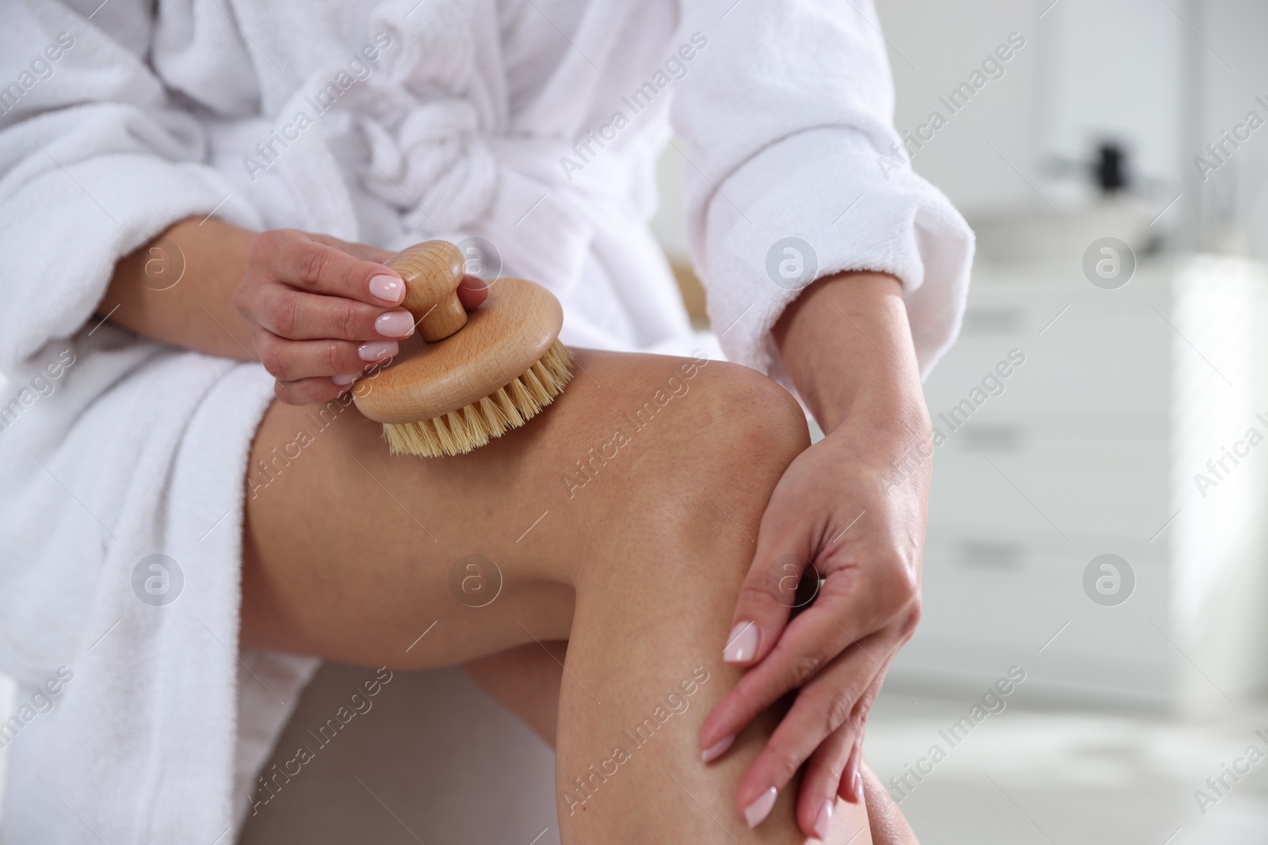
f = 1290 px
measured depth of the wooden massage brush: 497 mm.
true width of the wooden massage brush: 85 mm.
